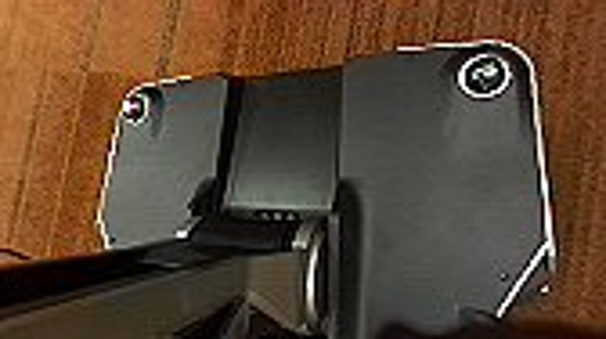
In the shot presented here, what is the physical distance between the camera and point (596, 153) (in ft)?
1.821

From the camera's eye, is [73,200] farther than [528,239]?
Yes

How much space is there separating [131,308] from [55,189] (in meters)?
1.093

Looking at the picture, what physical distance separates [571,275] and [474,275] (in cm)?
33.4

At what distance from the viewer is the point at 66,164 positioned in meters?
1.013

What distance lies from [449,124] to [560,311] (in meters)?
0.424

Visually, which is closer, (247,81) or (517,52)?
(517,52)

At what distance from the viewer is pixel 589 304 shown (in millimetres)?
539

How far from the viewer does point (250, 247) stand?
33.9 cm

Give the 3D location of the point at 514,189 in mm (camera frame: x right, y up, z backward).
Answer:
(238, -22, -365)

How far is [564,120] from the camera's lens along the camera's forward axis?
57.4 centimetres

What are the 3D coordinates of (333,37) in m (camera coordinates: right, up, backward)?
(0.072, 0.300, -0.741)

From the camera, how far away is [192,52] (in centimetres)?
88.4

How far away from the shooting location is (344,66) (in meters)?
0.458

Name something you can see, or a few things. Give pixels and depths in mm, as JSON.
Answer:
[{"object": "brown floor", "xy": [55, 109], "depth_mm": 1039}]

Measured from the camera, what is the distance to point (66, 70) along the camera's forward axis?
3.395 feet

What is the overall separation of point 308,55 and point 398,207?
1.626ft

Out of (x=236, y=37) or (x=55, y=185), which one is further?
(x=55, y=185)
